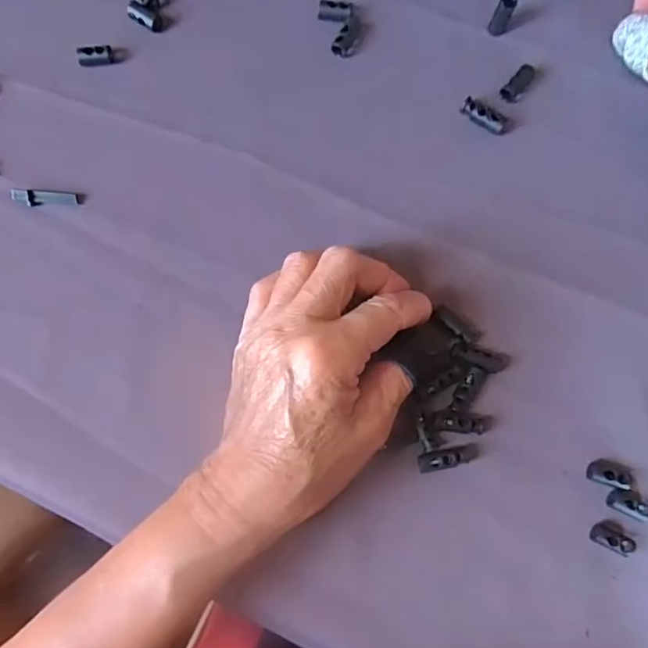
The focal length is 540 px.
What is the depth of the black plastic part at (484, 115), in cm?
28.2
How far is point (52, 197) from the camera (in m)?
0.29
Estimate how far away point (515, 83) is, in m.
0.28
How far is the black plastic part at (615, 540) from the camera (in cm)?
26.2
